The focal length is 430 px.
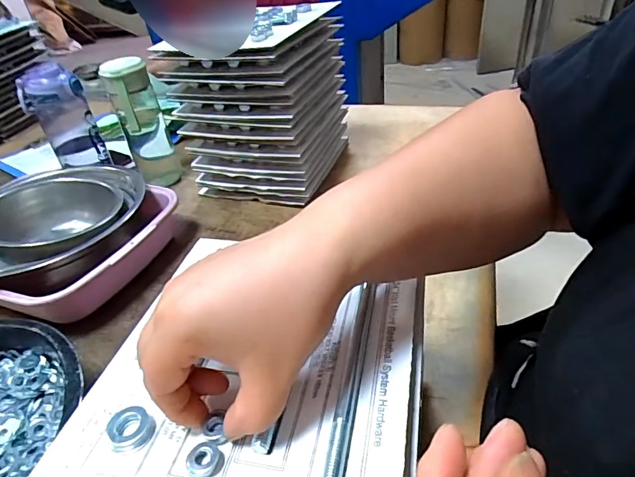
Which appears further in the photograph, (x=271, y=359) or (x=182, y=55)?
(x=182, y=55)

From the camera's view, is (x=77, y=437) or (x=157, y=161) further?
(x=157, y=161)

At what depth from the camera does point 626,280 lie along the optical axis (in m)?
0.195

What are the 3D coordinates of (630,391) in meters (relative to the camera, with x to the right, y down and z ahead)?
(0.125, 0.061, 0.172)

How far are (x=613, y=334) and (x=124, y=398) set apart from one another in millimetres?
259

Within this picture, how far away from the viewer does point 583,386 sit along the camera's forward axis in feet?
0.636

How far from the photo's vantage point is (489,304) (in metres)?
0.457

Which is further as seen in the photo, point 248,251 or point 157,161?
point 157,161

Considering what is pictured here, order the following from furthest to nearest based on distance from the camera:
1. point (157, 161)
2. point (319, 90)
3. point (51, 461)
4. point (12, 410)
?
1. point (157, 161)
2. point (319, 90)
3. point (12, 410)
4. point (51, 461)

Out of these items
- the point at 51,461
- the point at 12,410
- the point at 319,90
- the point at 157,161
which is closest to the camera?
the point at 51,461

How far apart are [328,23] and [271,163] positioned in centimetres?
22.7

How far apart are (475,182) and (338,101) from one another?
510 mm

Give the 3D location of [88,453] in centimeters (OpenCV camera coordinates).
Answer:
(-12.4, 11.6, 23.3)

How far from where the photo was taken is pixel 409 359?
0.259m

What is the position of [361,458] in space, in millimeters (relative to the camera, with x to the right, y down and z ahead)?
(22, 109, 214)

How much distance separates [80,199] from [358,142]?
0.470 meters

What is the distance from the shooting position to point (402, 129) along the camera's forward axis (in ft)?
2.746

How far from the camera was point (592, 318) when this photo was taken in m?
0.205

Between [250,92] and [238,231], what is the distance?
0.632ft

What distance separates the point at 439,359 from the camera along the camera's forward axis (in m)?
0.415

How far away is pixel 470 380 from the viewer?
15.51 inches

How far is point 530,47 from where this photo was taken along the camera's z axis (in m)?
2.438
